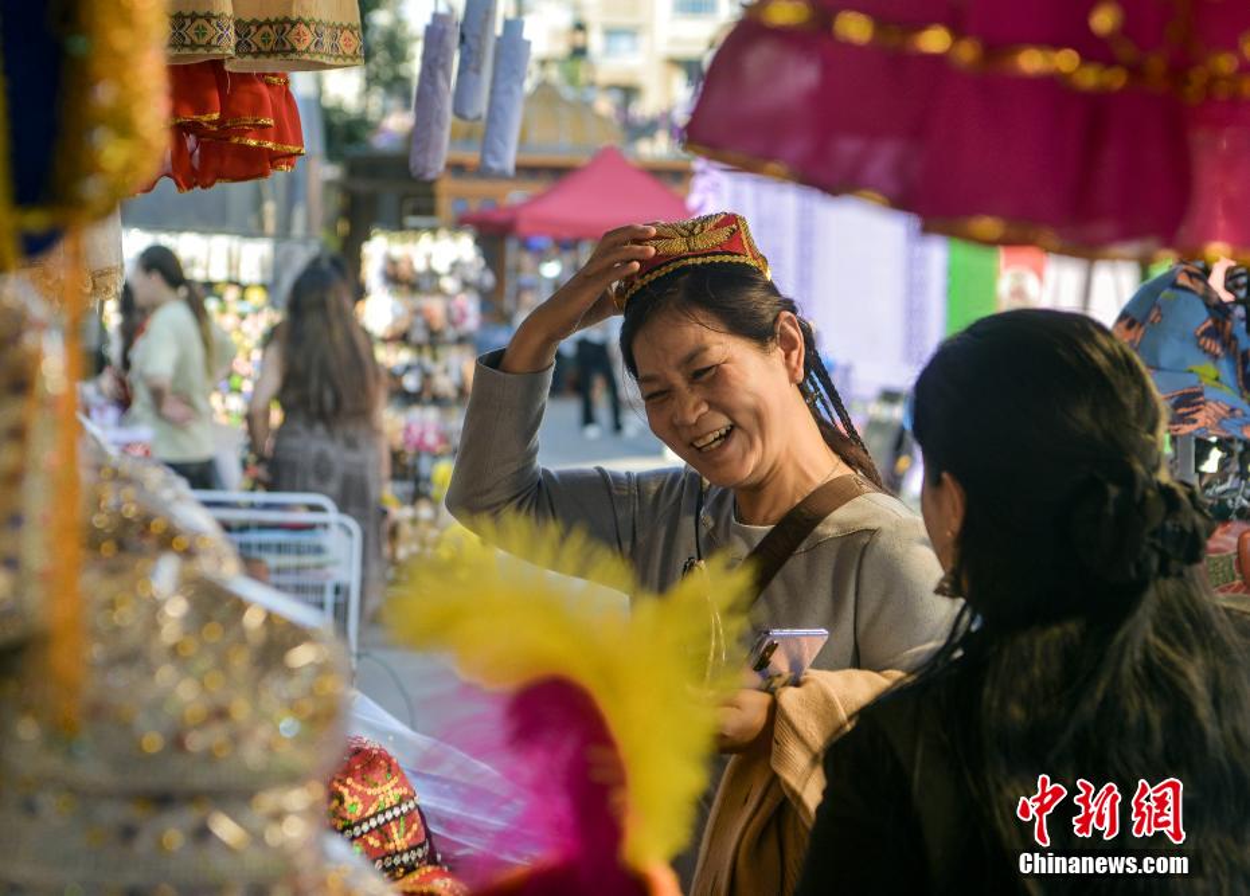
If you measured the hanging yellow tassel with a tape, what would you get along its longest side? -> Probably 0.28 m.
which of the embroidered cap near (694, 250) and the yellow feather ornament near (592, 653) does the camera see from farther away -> The embroidered cap is the more distant one.
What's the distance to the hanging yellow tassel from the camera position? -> About 1.27 m from the camera.
